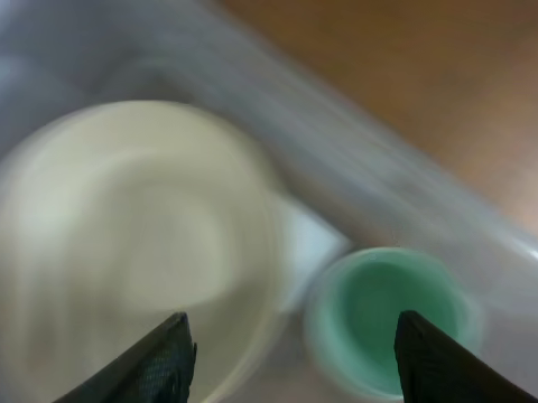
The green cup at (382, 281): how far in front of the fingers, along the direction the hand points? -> That'd be 0.157 metres.
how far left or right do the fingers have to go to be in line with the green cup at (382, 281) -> It comes to 0.066 metres right.
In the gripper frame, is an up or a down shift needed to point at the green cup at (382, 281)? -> It's down in the gripper's frame.
